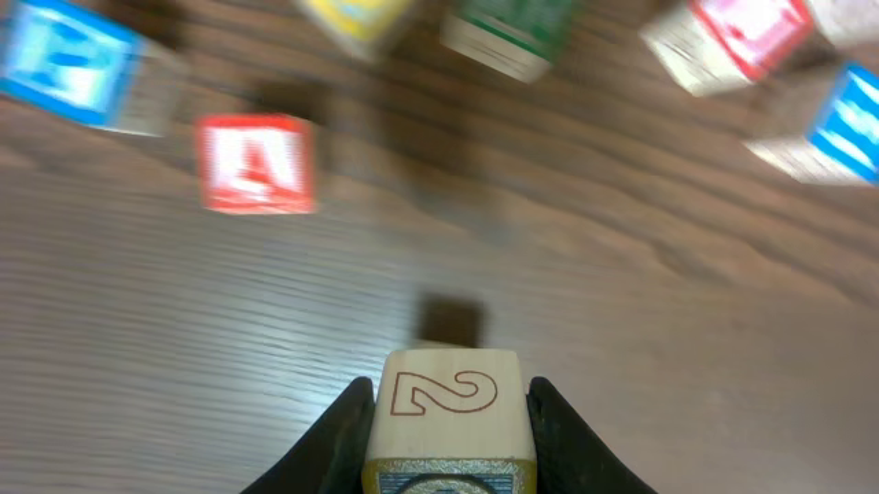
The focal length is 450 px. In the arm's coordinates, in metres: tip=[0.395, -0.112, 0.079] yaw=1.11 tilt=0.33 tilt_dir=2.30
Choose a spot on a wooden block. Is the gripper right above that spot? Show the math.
Wooden block: pixel (447, 415)
Spot straight below the gripper: (438, 404)
Error right in the image ≈ 0.000 m
Error up in the image ≈ 0.005 m (as if seen from straight overhead; perspective puts the point's pixel below the landing spot)
Image right, in the arm's axes = (cos(yaw), sin(yaw)) = (cos(1.11), sin(1.11)) = (0.445, 0.896)
Image up, in the arm's axes = (-sin(yaw), cos(yaw)) = (-0.896, 0.445)
Move = error right × image right + error up × image up = 0.000 × (0.445, 0.896) + 0.005 × (-0.896, 0.445) = (-0.004, 0.002) m
Goal = tip + move = (0.395, -0.112) + (-0.004, 0.002) = (0.391, -0.110) m
Distance to move = √((-0.004)² + 0.002²) = 0.004 m
Lined up (within 0.02 m)? 0.004 < 0.02, so yes
